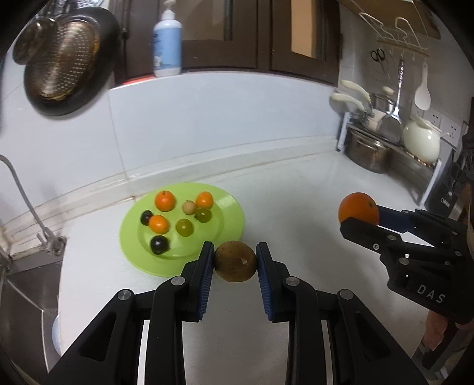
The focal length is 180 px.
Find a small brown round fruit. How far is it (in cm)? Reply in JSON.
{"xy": [234, 259], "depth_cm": 10.1}
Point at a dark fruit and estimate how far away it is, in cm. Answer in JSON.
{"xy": [158, 243], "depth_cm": 24.8}
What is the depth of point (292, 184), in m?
0.426
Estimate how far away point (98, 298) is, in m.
0.185
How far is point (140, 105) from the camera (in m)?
0.287
